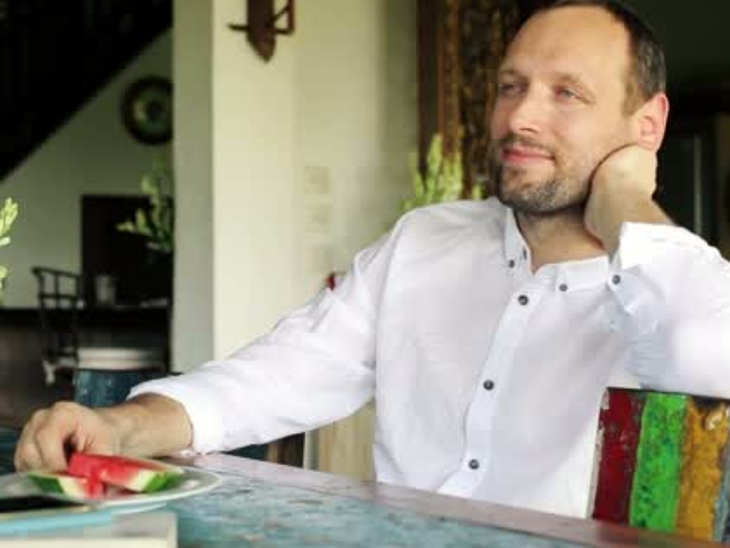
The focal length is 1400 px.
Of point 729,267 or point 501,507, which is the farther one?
point 729,267

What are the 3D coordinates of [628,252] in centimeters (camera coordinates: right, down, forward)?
(35, -3, 186)

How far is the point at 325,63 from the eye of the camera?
555cm

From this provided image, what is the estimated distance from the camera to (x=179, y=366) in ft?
17.0

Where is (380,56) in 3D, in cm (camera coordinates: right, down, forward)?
(6, -89, 571)

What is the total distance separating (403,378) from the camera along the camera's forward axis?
215cm

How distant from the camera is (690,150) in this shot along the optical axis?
9142mm

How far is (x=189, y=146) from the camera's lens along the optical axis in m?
5.15

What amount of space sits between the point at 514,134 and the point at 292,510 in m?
0.90

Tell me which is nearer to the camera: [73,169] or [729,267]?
[729,267]

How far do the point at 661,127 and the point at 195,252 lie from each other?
3187 millimetres

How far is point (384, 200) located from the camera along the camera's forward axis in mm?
5701

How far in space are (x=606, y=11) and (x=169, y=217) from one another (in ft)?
12.1

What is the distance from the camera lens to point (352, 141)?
562 cm

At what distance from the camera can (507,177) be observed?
2054 millimetres

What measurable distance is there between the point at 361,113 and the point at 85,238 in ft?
17.8

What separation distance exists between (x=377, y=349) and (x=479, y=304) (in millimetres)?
182

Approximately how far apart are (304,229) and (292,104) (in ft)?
1.67

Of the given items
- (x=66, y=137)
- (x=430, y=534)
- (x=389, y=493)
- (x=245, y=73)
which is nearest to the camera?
(x=430, y=534)

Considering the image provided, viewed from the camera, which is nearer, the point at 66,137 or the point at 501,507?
the point at 501,507

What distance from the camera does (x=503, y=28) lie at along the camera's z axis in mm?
5839

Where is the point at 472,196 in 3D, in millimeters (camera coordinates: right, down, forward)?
(439, -315, 5733)

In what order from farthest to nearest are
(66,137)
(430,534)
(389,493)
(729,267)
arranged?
(66,137)
(729,267)
(389,493)
(430,534)
